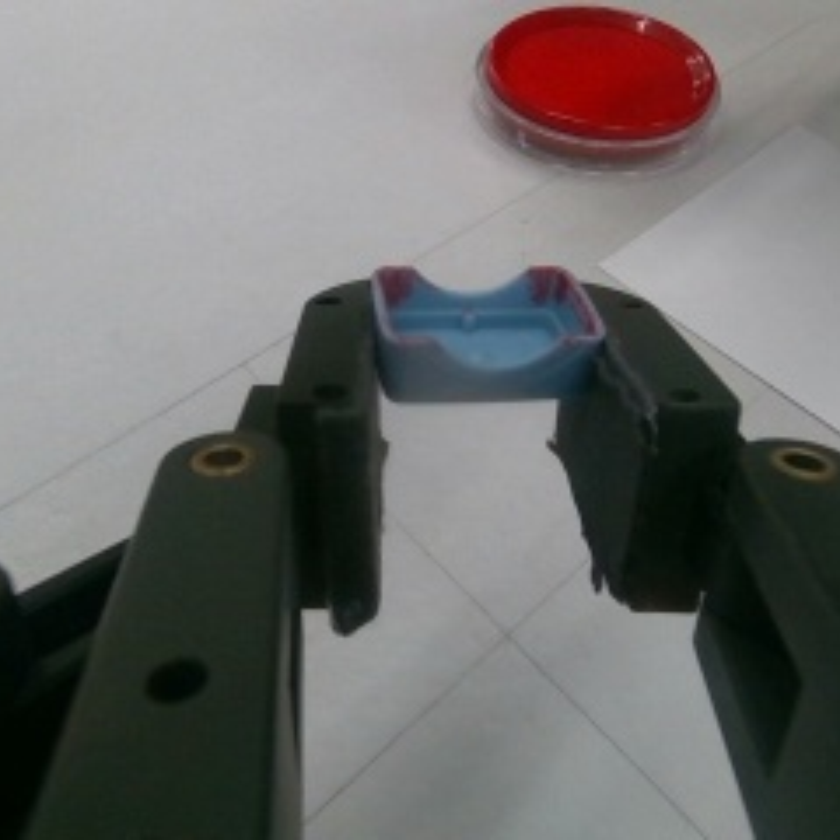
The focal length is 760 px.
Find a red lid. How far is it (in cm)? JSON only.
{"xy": [596, 71], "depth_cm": 25.2}
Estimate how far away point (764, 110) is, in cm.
26.4
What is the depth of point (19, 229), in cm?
21.6
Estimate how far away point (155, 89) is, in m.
0.259
